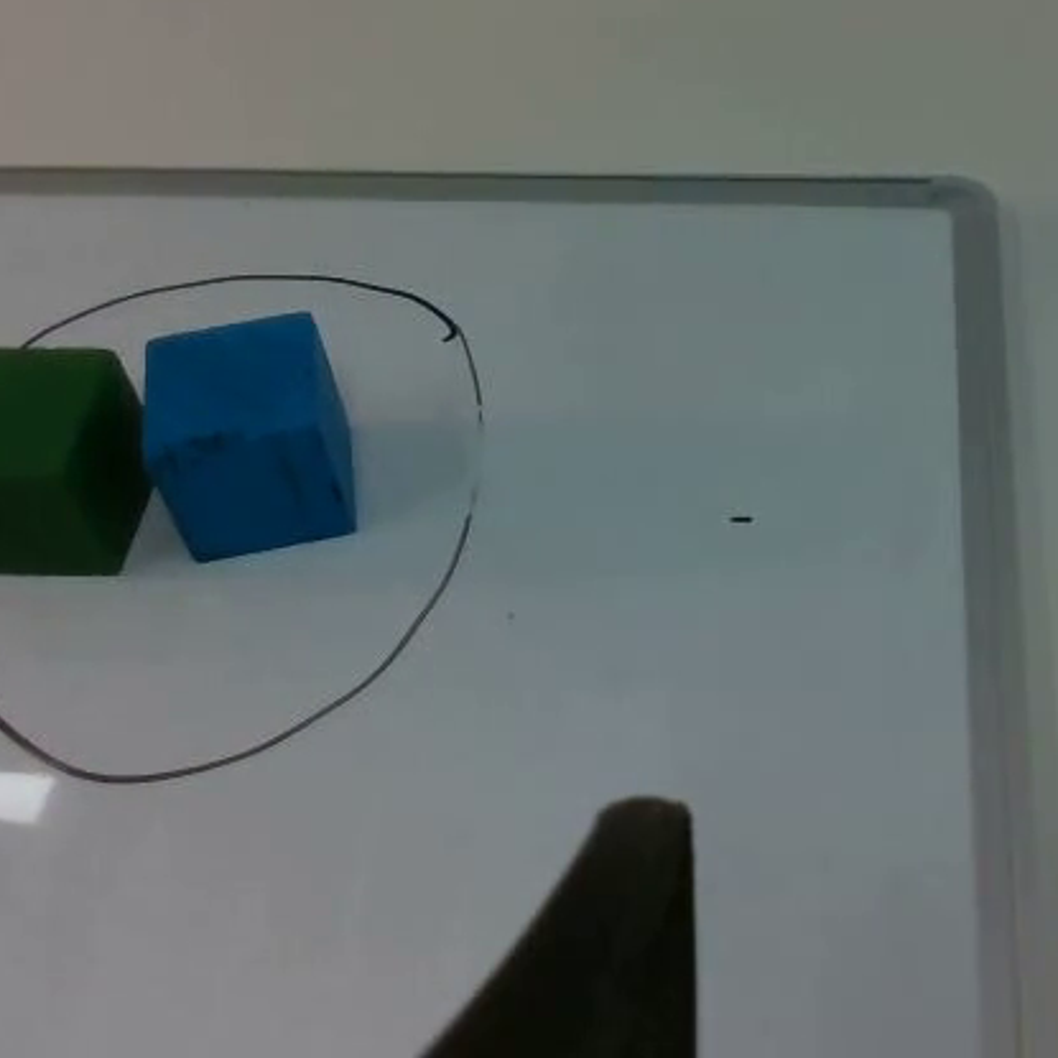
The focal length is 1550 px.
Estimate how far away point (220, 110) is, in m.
0.641
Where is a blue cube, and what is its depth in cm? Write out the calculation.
Pixel: (253, 434)
Edges: (225, 324), (267, 550)
Span in pixels = √((267 − 225)² + (550 − 324)²) = 230 px
Actual span ≈ 6.9 cm
Depth = focal length × actual span / span in pixels = 1550 × 6.9 / 230 = 46.5 cm
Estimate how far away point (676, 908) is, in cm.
10.1
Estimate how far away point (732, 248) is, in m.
0.568
